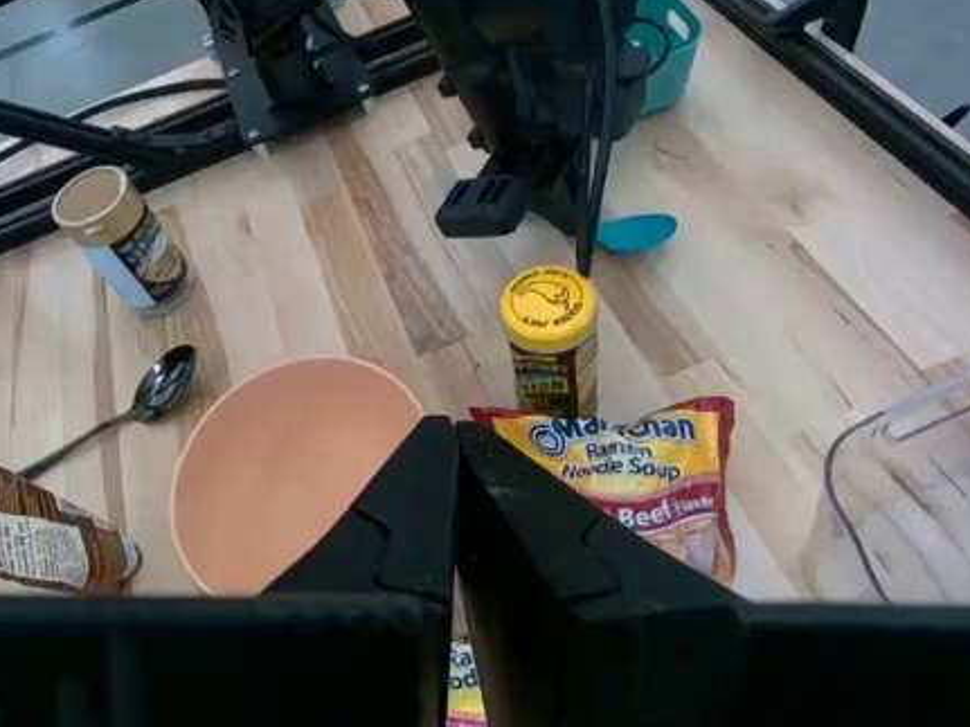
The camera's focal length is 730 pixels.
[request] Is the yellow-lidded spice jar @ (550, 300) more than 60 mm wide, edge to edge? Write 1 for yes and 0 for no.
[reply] 0
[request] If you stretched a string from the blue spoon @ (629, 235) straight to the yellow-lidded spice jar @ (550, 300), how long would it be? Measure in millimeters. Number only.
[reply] 174
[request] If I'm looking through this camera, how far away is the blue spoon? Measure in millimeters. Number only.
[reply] 515
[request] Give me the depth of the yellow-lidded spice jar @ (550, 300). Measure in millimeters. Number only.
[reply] 373
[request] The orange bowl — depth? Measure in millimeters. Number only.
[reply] 455
